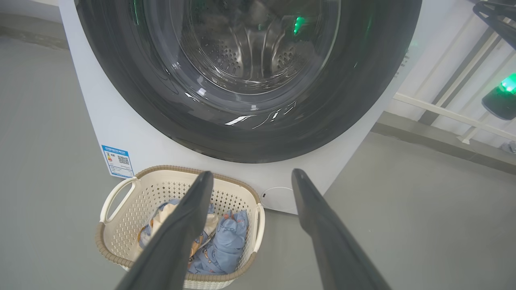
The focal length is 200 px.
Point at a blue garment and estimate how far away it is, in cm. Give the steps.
Position in the image: (217, 257)
Edges: (213, 238), (240, 258)
Size in the image = sqrt((240 - 213)^2 + (258 - 238)^2) = 34 px
Real size ≈ 7.0 cm
Distance = focal length * real size / size in the image = 200 * 7.0 / 34 = 41.2 cm
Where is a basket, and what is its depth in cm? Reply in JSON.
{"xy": [162, 182], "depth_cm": 49.0}
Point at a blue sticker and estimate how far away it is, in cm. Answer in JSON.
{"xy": [117, 156], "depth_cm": 49.5}
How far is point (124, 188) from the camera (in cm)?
52.8
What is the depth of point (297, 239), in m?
0.556
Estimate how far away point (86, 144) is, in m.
0.625
